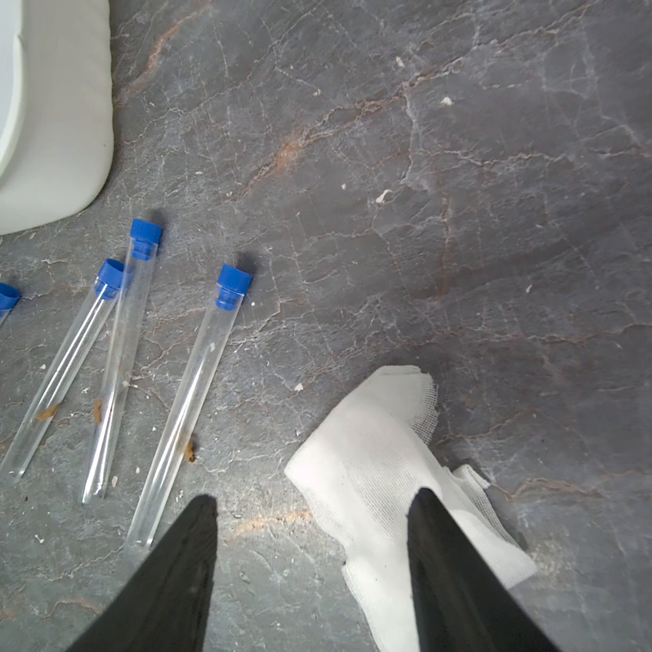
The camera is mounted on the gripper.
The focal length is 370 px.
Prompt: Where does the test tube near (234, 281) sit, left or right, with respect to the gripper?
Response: Should be left.

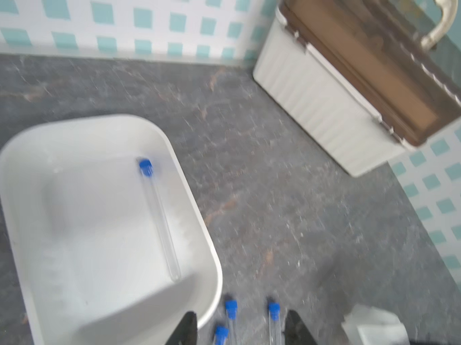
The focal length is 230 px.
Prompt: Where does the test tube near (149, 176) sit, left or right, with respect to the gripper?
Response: Should be left.

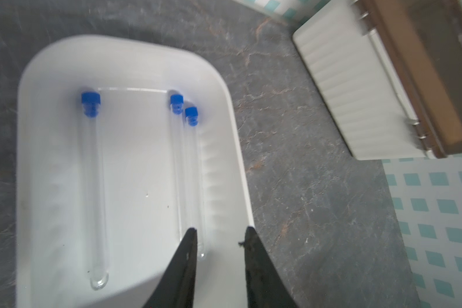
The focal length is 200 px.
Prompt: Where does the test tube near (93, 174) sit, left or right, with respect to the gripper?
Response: Should be left.

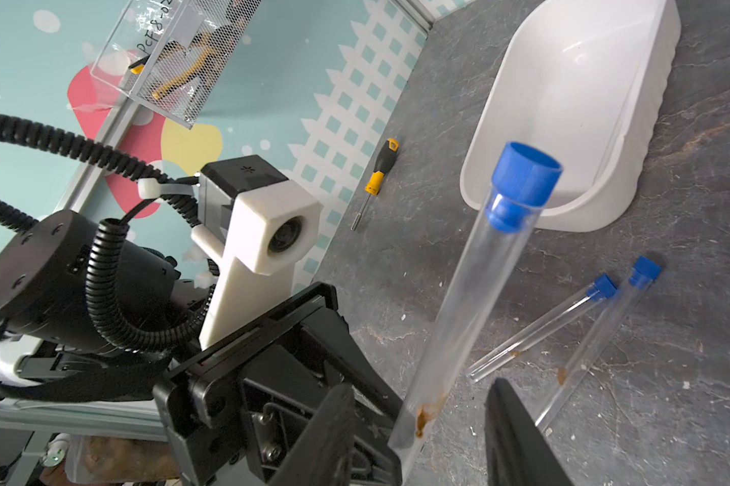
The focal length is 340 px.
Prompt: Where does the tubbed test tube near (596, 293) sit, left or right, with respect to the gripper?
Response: Should be right.

